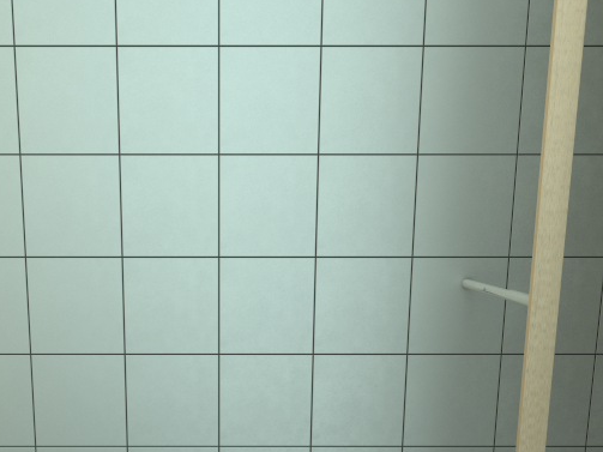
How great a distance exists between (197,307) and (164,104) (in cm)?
65

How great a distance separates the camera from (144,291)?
3481 mm

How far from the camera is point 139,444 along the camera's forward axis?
3.48m

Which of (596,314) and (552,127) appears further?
(596,314)

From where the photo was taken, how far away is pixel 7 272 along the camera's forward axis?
11.3 feet

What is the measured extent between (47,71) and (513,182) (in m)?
1.55

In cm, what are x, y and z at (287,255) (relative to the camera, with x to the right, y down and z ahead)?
(-5, 10, 352)

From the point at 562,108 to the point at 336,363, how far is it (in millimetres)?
1209

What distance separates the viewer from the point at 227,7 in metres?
3.49

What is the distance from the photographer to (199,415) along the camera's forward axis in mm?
3497

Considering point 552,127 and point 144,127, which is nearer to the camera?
point 552,127

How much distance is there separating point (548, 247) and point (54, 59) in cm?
169

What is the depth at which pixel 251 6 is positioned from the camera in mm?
3500

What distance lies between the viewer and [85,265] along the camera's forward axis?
3465 millimetres

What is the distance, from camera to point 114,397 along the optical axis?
348 cm

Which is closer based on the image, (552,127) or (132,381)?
(552,127)

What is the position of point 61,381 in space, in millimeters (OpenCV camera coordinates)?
(-821, 515, 3461)

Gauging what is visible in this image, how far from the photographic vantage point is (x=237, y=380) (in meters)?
3.51

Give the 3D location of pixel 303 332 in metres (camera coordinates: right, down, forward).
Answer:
(0.01, 0.36, 3.52)

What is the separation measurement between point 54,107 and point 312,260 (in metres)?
0.97

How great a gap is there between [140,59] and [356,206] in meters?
0.83
